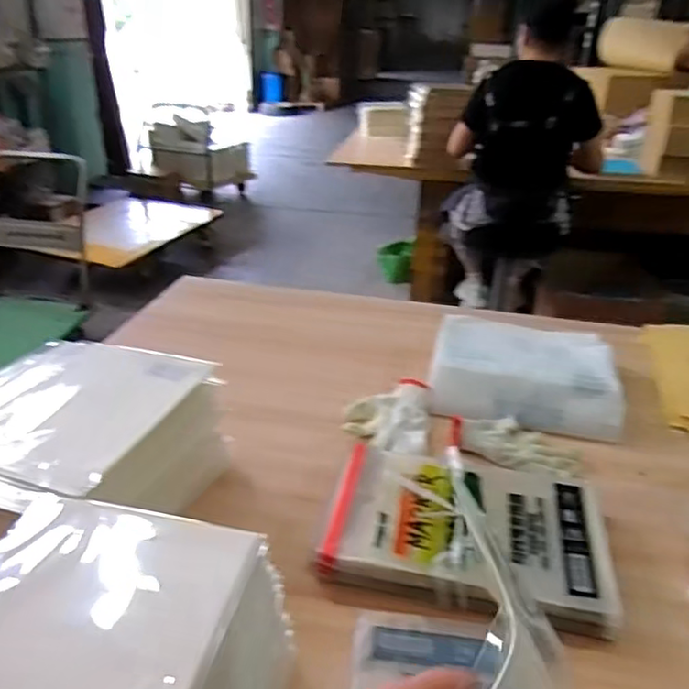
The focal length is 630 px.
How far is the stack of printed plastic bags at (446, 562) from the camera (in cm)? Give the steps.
Edges: (331, 504), (614, 566)
Real size: about 35.5 cm
Size in pixels = sqrt((614 - 331)^2 + (566 - 504)^2) = 290 px
Depth = focal length * real size / size in pixels = 630 * 35.5 / 290 = 77.1 cm
